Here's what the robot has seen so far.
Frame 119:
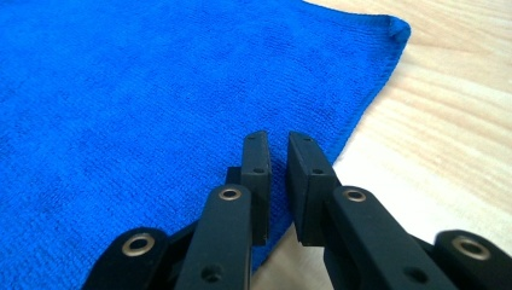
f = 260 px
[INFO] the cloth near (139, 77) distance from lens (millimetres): 150
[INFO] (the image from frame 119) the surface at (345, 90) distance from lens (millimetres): 126
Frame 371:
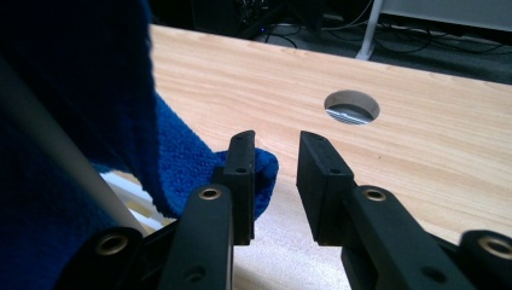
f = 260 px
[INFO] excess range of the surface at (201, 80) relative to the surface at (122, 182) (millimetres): 110
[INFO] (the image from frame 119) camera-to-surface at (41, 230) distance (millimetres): 96
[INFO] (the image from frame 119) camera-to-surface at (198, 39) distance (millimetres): 164
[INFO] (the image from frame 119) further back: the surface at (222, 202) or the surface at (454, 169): surface at (454, 169)
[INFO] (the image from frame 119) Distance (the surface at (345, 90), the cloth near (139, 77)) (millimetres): 113
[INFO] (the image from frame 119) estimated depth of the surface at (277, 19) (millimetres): 163
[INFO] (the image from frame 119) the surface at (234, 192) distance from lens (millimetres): 69
